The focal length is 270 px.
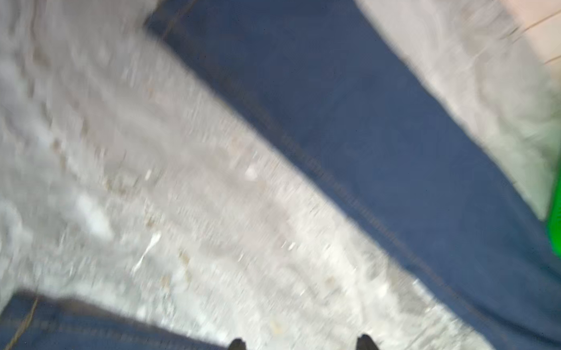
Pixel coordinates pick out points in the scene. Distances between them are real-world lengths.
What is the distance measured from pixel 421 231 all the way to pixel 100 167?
0.304 metres

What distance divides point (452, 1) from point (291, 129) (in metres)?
0.266

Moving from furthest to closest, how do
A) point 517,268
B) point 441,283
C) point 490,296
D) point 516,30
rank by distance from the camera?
point 516,30 → point 517,268 → point 490,296 → point 441,283

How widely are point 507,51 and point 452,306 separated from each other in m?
0.329

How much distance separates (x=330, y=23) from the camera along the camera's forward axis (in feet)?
0.872

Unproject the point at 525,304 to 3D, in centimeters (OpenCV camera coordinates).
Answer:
(35.2, 17.4, 34.7)

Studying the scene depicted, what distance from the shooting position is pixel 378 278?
0.266m

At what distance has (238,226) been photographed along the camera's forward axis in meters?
0.224

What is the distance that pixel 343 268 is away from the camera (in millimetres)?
253

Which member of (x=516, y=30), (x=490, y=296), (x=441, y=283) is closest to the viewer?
(x=441, y=283)

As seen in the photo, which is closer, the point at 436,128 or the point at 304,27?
the point at 304,27

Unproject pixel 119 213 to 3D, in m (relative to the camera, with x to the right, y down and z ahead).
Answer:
(-0.112, 0.026, 0.198)

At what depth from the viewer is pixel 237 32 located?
0.235 metres

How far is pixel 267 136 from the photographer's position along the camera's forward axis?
0.237 m

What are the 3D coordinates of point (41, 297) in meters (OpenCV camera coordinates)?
(-0.153, 0.075, 0.179)

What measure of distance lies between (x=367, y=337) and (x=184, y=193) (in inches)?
6.60

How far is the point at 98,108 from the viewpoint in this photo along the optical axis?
0.199m

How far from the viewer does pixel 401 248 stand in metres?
0.278

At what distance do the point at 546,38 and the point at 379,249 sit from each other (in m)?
0.419

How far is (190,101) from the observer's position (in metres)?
0.219

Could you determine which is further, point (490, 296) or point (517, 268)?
point (517, 268)

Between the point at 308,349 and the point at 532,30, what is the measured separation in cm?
52.7
